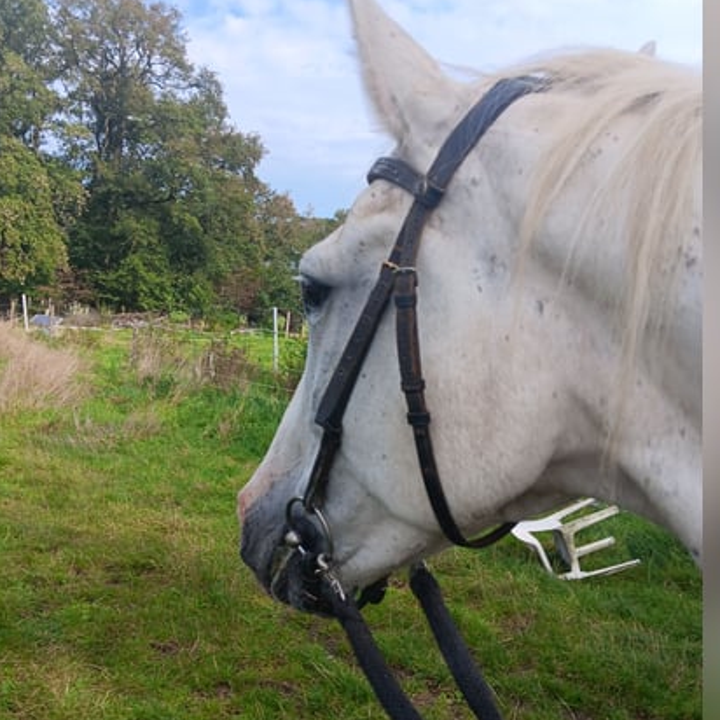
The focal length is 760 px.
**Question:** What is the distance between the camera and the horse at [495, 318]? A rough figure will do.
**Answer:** 0.81 m

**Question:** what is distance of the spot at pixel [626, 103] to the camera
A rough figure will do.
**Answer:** 0.76 m

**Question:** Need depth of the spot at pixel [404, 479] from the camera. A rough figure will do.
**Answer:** 0.88 m

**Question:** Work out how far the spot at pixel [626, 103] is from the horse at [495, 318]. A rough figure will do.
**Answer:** 0.25 m

